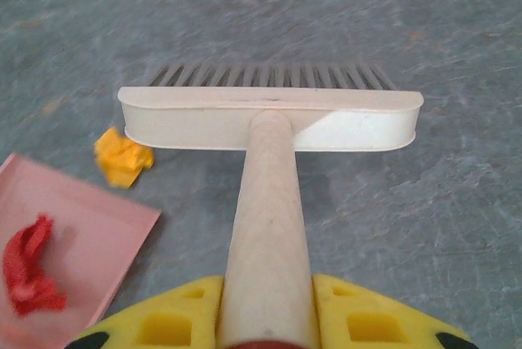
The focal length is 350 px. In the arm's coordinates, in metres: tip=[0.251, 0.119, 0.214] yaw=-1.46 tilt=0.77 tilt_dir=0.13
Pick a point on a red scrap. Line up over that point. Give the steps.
Red scrap: at (28, 263)
Where the gripper would land: (271, 293)
Gap right in the picture ≈ -0.186 m
Gap up in the picture ≈ 0.013 m
Picture right, in the arm's axes = (cos(yaw), sin(yaw)) = (cos(-1.46), sin(-1.46)) = (0.111, -0.994)
Picture up, in the arm's axes = (-sin(yaw), cos(yaw)) = (0.994, 0.111)
Move = gap right · picture right + gap up · picture up = -0.186 · (0.111, -0.994) + 0.013 · (0.994, 0.111) = (-0.008, 0.186) m
Target = tip + move = (0.251, 0.119) + (-0.008, 0.186) = (0.243, 0.305) m
Distance to move = √((-0.008)² + 0.186²) = 0.186 m
Lined up to begin with (within 0.02 m)? 0.186 ≥ 0.02, so no
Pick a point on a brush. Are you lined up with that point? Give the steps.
Brush: at (269, 119)
Where the gripper would land: (271, 293)
Gap right in the picture ≈ -0.002 m
Gap up in the picture ≈ 0.071 m
Picture right, in the arm's axes = (cos(yaw), sin(yaw)) = (cos(-1.46), sin(-1.46)) = (0.111, -0.994)
Picture up, in the arm's axes = (-sin(yaw), cos(yaw)) = (0.994, 0.111)
Move = gap right · picture right + gap up · picture up = -0.002 · (0.111, -0.994) + 0.071 · (0.994, 0.111) = (0.070, 0.010) m
Target = tip + move = (0.251, 0.119) + (0.070, 0.010) = (0.321, 0.129) m
Distance to move = √(0.070² + 0.010²) = 0.071 m
Lined up (within 0.02 m)? 0.071 ≥ 0.02, so no
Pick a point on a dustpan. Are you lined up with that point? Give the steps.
Dustpan: at (85, 227)
Where the gripper would land: (271, 293)
Gap right in the picture ≈ -0.160 m
Gap up in the picture ≈ 0.043 m
Picture right, in the arm's axes = (cos(yaw), sin(yaw)) = (cos(-1.46), sin(-1.46)) = (0.111, -0.994)
Picture up, in the arm's axes = (-sin(yaw), cos(yaw)) = (0.994, 0.111)
Move = gap right · picture right + gap up · picture up = -0.160 · (0.111, -0.994) + 0.043 · (0.994, 0.111) = (0.025, 0.164) m
Target = tip + move = (0.251, 0.119) + (0.025, 0.164) = (0.276, 0.283) m
Distance to move = √(0.025² + 0.164²) = 0.166 m
Lined up (within 0.02 m)? 0.166 ≥ 0.02, so no
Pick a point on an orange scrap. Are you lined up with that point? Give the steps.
Orange scrap: at (123, 157)
Where the gripper would land: (271, 293)
Gap right in the picture ≈ -0.129 m
Gap up in the picture ≈ 0.100 m
Picture right, in the arm's axes = (cos(yaw), sin(yaw)) = (cos(-1.46), sin(-1.46)) = (0.111, -0.994)
Picture up, in the arm's axes = (-sin(yaw), cos(yaw)) = (0.994, 0.111)
Move = gap right · picture right + gap up · picture up = -0.129 · (0.111, -0.994) + 0.100 · (0.994, 0.111) = (0.085, 0.139) m
Target = tip + move = (0.251, 0.119) + (0.085, 0.139) = (0.336, 0.258) m
Distance to move = √(0.085² + 0.139²) = 0.163 m
Lined up (within 0.02 m)? 0.163 ≥ 0.02, so no
